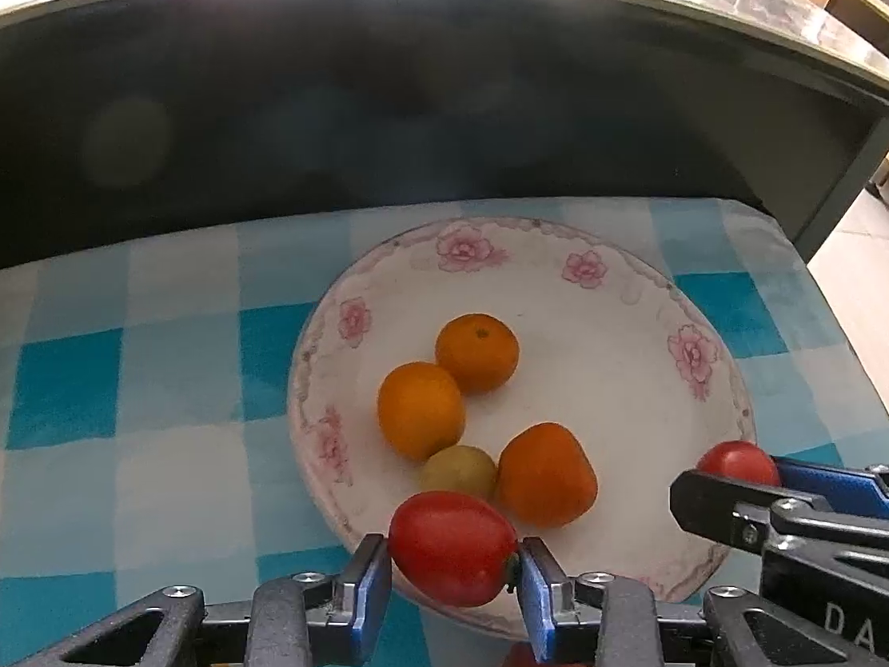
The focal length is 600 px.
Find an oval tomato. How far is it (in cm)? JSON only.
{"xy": [452, 545], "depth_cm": 13.9}
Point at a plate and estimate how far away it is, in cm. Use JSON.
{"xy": [620, 361], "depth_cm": 26.2}
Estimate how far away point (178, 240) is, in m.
0.266
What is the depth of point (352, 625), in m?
0.104
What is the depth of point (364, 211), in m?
0.288
